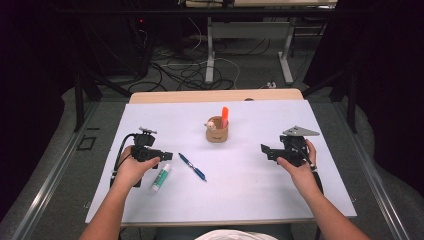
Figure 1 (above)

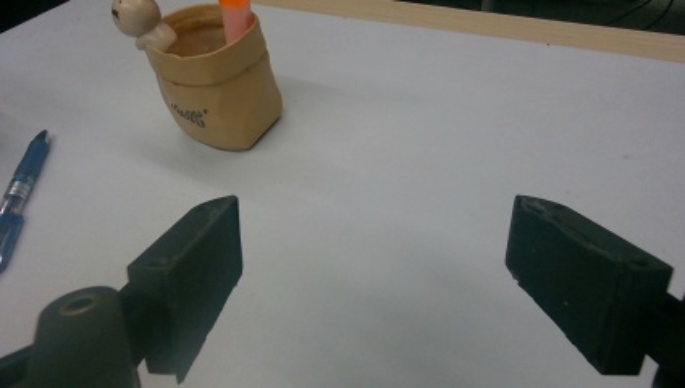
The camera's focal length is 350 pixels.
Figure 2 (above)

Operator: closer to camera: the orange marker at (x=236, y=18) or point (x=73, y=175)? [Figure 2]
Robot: The orange marker at (x=236, y=18).
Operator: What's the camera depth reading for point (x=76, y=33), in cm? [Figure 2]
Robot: 41.9 centimetres.
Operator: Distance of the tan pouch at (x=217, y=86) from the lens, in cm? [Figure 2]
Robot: 21.4 centimetres.
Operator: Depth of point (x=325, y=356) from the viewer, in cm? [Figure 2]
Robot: 16.4 centimetres.
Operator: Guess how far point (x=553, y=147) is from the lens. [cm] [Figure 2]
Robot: 23.1 centimetres.
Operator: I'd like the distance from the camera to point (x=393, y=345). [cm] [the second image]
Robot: 16.4 centimetres.
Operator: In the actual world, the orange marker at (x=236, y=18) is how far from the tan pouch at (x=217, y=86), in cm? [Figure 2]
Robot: 4.1 centimetres.
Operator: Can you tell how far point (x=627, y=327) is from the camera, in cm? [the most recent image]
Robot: 6.5 centimetres.
